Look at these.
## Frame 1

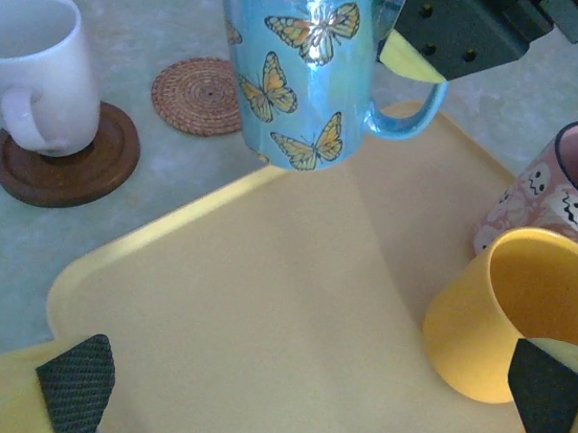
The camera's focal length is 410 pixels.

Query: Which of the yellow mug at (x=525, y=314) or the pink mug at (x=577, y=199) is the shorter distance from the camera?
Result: the pink mug
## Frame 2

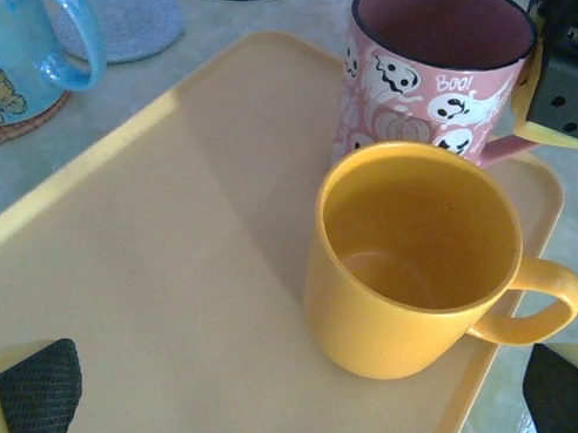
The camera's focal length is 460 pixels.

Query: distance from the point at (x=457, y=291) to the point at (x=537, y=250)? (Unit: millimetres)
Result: approx. 80 millimetres
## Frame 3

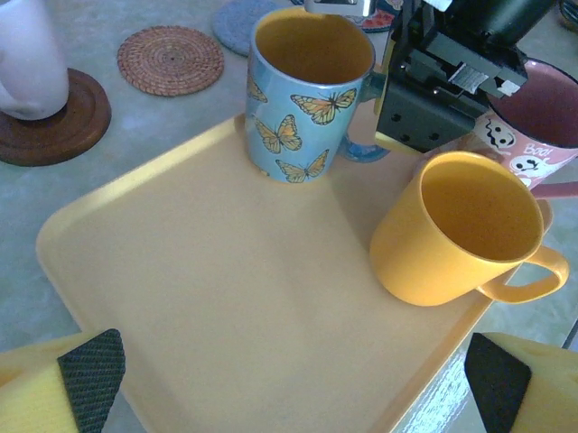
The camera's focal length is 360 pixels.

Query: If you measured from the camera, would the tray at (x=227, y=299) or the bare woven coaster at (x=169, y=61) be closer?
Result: the tray
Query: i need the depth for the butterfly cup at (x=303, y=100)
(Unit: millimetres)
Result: approx. 229 millimetres
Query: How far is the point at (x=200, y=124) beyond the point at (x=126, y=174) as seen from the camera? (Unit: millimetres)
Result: approx. 55 millimetres
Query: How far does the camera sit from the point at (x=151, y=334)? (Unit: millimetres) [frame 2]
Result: approx. 250 millimetres
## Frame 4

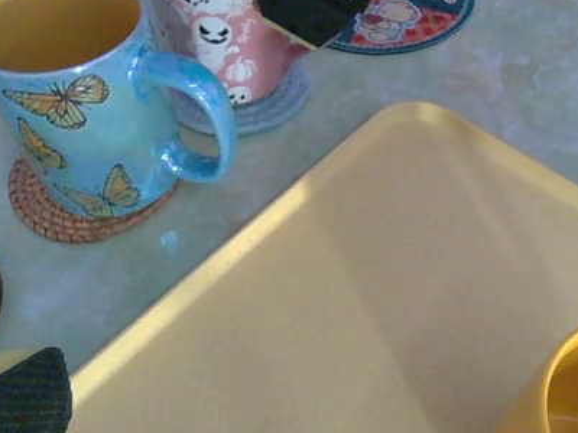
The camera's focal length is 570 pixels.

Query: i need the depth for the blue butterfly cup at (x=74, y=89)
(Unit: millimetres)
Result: approx. 260 millimetres
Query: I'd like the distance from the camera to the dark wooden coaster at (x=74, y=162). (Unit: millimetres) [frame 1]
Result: approx. 329 millimetres
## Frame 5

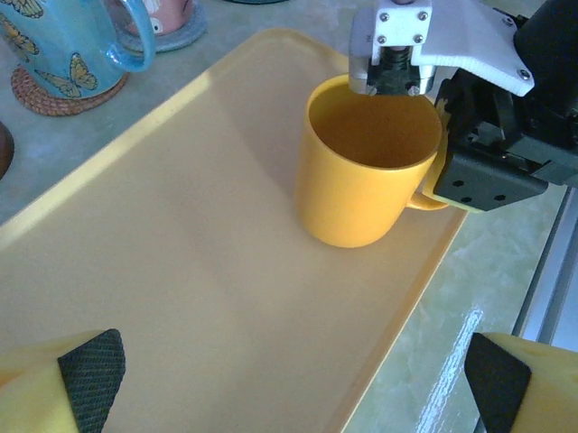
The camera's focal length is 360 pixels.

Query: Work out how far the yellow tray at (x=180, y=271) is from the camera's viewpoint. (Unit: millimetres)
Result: approx. 256 millimetres
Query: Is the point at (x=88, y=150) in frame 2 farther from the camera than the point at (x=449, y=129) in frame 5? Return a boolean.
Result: true
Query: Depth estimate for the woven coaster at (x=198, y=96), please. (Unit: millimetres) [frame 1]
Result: approx. 393 millimetres
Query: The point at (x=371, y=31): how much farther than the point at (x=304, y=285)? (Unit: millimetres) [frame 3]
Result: approx. 176 millimetres
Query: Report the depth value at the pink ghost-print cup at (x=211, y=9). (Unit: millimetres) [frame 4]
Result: approx. 305 millimetres
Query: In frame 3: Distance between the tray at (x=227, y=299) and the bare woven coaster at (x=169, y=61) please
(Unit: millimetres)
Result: approx. 261 millimetres
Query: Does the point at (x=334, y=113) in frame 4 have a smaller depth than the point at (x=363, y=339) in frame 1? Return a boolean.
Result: false
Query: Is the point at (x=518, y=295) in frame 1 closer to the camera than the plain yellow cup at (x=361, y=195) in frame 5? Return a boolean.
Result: false
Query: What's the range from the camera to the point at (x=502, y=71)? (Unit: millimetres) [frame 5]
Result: approx. 150 millimetres
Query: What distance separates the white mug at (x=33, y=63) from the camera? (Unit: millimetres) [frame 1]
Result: approx. 246 millimetres
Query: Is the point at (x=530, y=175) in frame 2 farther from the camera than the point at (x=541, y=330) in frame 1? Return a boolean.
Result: true
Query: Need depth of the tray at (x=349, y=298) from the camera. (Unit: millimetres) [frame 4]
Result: approx. 314 millimetres
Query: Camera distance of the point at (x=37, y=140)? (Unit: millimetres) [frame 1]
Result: approx. 256 millimetres
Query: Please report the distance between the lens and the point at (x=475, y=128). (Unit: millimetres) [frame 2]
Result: approx. 210 millimetres
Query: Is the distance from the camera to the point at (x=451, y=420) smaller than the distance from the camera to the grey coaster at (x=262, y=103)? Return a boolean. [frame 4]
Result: true
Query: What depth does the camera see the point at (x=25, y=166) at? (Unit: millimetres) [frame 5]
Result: approx. 298 millimetres
